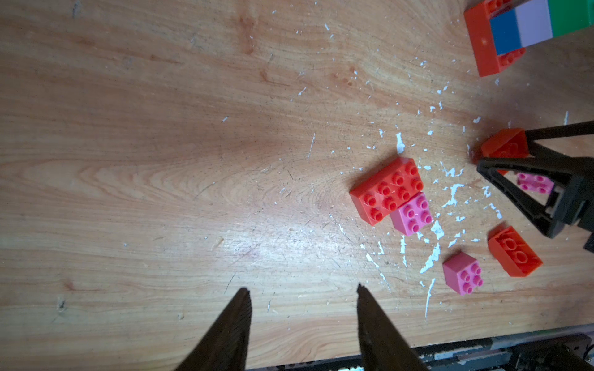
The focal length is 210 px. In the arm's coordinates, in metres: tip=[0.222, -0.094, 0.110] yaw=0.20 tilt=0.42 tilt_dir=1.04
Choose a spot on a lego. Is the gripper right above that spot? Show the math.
Lego: pixel (462, 271)
Spot straight below the gripper: (270, 222)
Error right in the picture ~ 0.212 m
Error up in the picture ~ -0.068 m
Picture right, in the arm's axes = (cos(yaw), sin(yaw)) = (cos(0.20), sin(0.20)) = (0.980, 0.199)
Picture up, in the arm's axes = (-sin(yaw), cos(yaw)) = (-0.199, 0.980)
Move = error right * picture right + error up * picture up = 0.212 * (0.980, 0.199) + (-0.068) * (-0.199, 0.980) = (0.221, -0.024) m
Goal = tip + move = (0.222, -0.094) + (0.221, -0.024) = (0.443, -0.118) m
Length of the move = sqrt(0.221**2 + (-0.024)**2) = 0.222 m
Lined up (within 0.02 m)? 0.222 >= 0.02, so no
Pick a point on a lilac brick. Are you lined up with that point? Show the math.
Lilac brick: pixel (537, 183)
Spot straight below the gripper: (270, 222)
Error right in the picture ~ 0.302 m
Error up in the picture ~ 0.021 m
Picture right, in the arm's axes = (cos(yaw), sin(yaw)) = (cos(0.20), sin(0.20)) = (0.980, 0.199)
Picture up, in the arm's axes = (-sin(yaw), cos(yaw)) = (-0.199, 0.980)
Move = error right * picture right + error up * picture up = 0.302 * (0.980, 0.199) + 0.021 * (-0.199, 0.980) = (0.292, 0.081) m
Goal = tip + move = (0.222, -0.094) + (0.292, 0.081) = (0.514, -0.013) m
Length of the move = sqrt(0.292**2 + 0.081**2) = 0.303 m
Lined up (within 0.02 m)? 0.303 >= 0.02, so no
